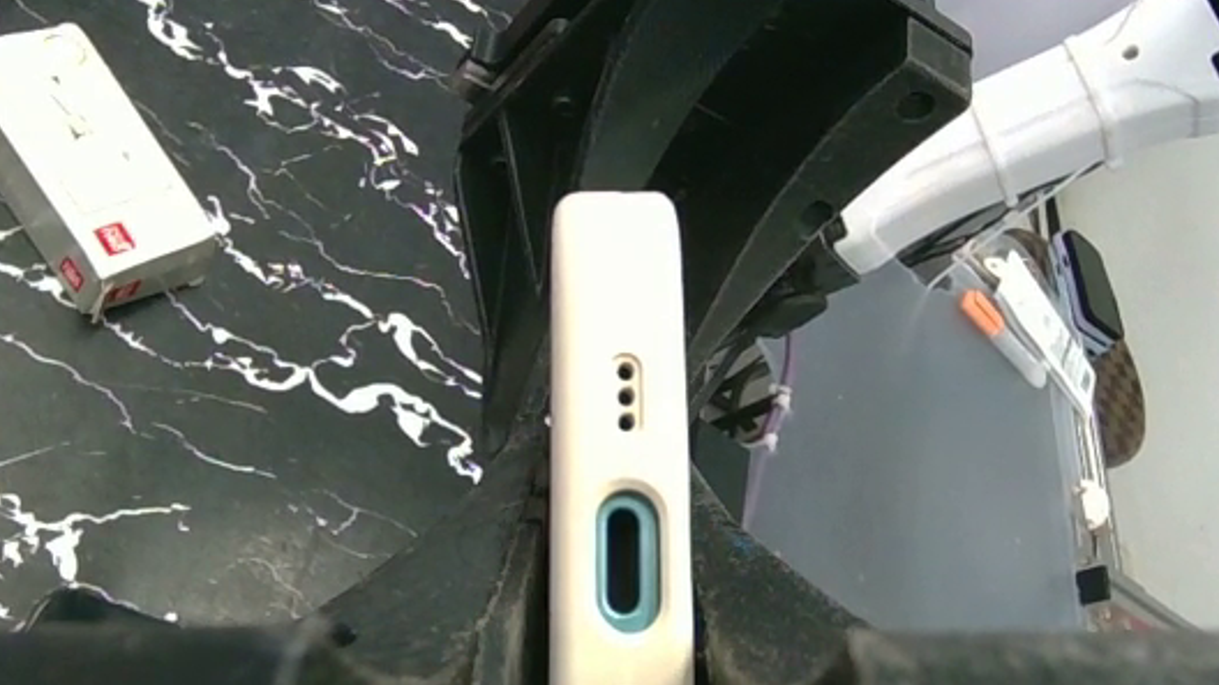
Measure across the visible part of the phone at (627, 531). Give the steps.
True span ≈ 1.1 cm
Edge pixels: (551, 530), (690, 532)
Span in the image = √((690 − 551)² + (532 − 530)²) = 139 px
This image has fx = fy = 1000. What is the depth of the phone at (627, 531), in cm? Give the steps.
Distance = focal length × true span / span in the image = 1000 × 1.1 / 139 = 7.9 cm
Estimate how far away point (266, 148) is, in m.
0.497
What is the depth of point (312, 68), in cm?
53.8
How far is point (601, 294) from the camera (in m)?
0.090
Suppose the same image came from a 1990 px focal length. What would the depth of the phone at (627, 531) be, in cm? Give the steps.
Distance = focal length × true span / span in the image = 1990 × 1.1 / 139 = 15.7 cm
